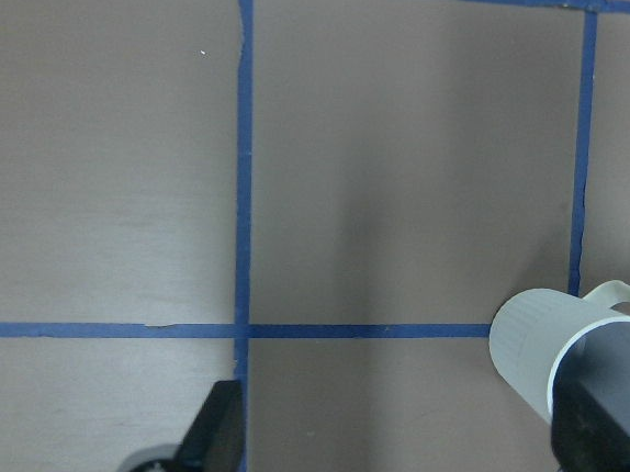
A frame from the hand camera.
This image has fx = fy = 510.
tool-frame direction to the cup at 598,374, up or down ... down
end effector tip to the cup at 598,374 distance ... 29.0cm
